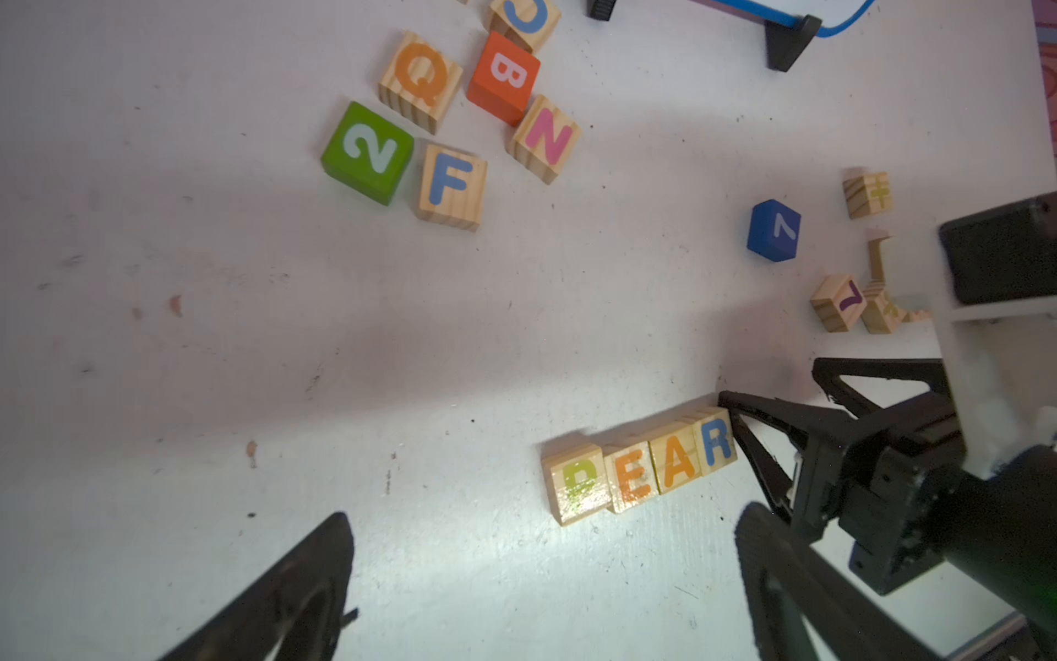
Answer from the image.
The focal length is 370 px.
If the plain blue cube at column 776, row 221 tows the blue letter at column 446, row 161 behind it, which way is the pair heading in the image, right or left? right
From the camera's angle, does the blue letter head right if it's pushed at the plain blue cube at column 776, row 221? yes
